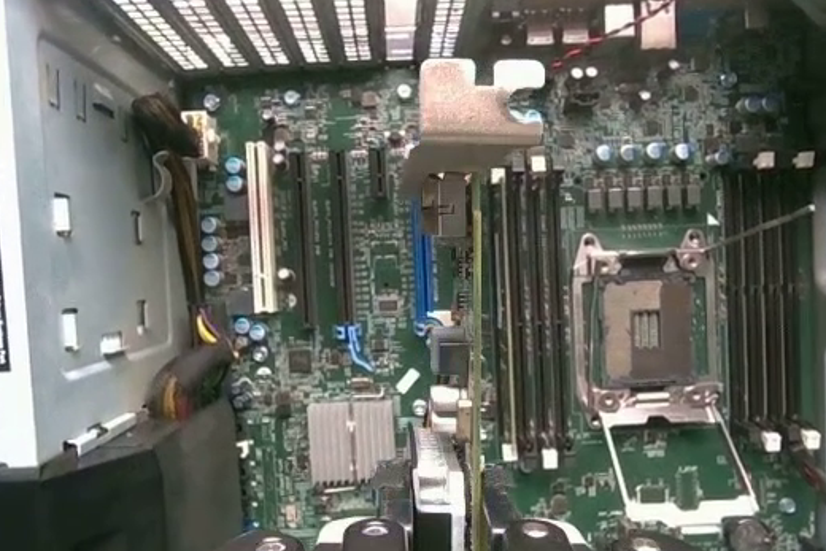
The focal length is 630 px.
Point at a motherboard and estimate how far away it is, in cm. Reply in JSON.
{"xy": [642, 373], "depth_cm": 32.8}
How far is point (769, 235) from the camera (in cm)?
32.3
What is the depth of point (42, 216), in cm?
19.6
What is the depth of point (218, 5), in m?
0.24
